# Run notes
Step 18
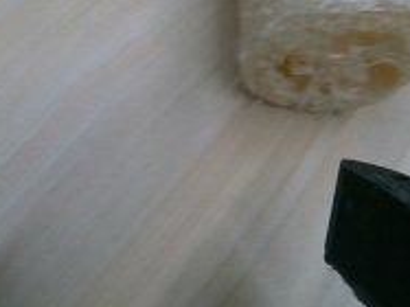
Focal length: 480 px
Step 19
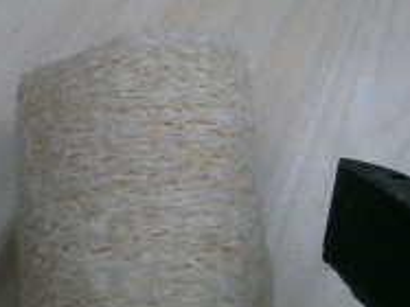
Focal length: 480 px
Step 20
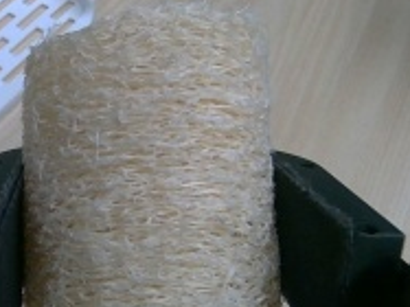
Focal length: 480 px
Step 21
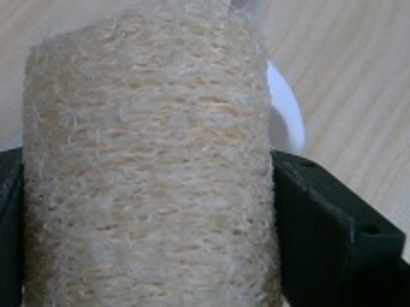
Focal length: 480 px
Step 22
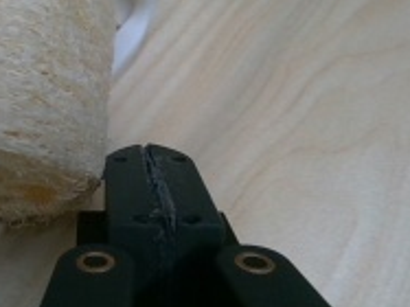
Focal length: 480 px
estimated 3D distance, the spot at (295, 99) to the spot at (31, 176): 8.8 cm
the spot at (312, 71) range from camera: 15.5 cm
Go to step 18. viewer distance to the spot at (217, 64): 15.4 cm
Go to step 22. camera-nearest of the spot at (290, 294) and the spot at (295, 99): the spot at (290, 294)
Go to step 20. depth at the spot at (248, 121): 7.4 cm
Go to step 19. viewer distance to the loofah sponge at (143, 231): 7.3 cm
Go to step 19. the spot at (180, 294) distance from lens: 7.2 cm
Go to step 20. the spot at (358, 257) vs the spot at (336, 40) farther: the spot at (336, 40)
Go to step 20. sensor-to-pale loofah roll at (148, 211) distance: 6.4 cm
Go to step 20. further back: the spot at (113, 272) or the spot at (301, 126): the spot at (301, 126)
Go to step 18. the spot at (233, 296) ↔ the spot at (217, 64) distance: 7.1 cm
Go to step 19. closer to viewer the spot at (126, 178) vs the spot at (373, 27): the spot at (126, 178)
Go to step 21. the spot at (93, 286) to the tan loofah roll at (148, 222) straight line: 1.2 cm
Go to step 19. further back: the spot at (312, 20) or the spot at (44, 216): the spot at (312, 20)
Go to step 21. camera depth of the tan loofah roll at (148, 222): 6.5 cm
